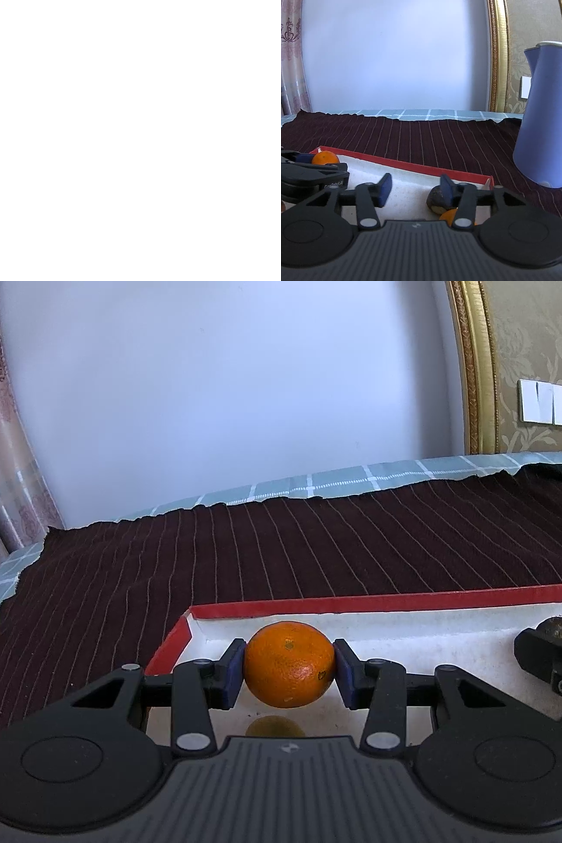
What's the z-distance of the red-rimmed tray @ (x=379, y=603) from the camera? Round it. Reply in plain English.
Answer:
In this image, the depth of the red-rimmed tray @ (x=379, y=603) is roughly 0.20 meters.
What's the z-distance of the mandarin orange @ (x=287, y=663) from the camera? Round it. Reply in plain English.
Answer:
In this image, the depth of the mandarin orange @ (x=287, y=663) is roughly 0.12 meters.
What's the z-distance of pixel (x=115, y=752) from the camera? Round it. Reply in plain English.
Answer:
In this image, the depth of pixel (x=115, y=752) is roughly 0.05 meters.
